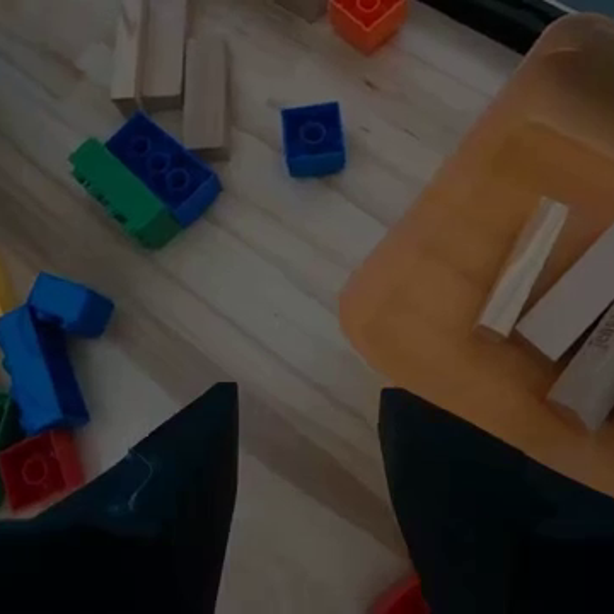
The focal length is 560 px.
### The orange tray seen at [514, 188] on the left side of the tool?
no

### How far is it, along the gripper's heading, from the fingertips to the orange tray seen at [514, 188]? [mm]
207 mm

